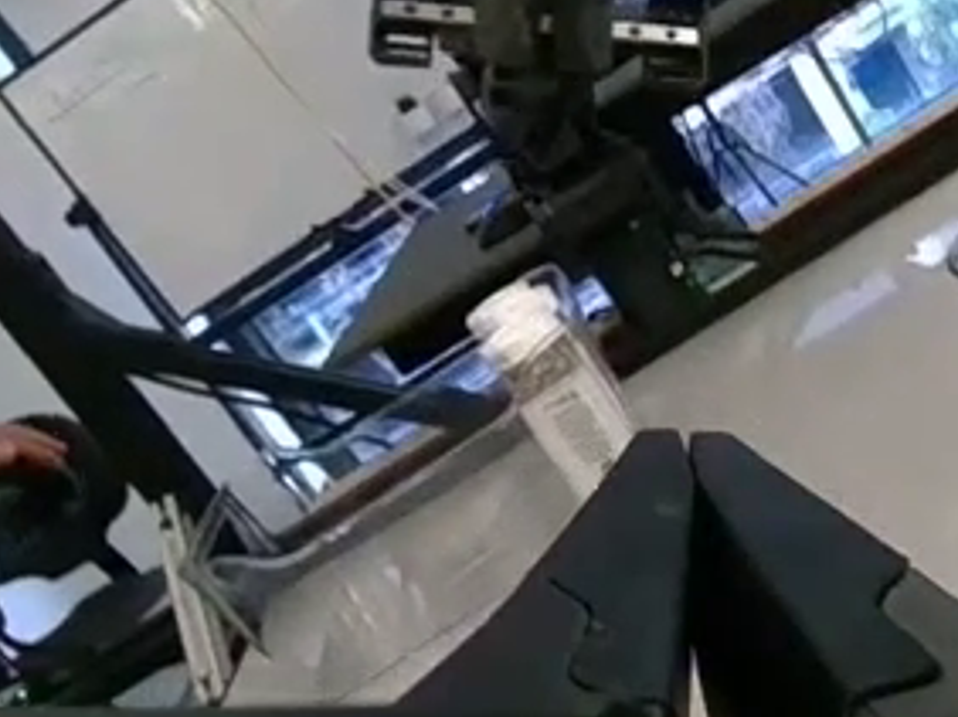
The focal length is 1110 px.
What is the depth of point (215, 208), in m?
3.393
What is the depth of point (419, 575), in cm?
66.8
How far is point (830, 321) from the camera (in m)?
0.650
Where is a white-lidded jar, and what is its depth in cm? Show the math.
Position in the image: (565, 392)
Edge pixels: (519, 408), (600, 357)
Span in pixels = sqrt((600 - 519)^2 + (408 - 357)^2) = 96 px
Real span: about 5.1 cm
Depth = focal length * real span / span in pixels = 1110 * 5.1 / 96 = 59.0 cm
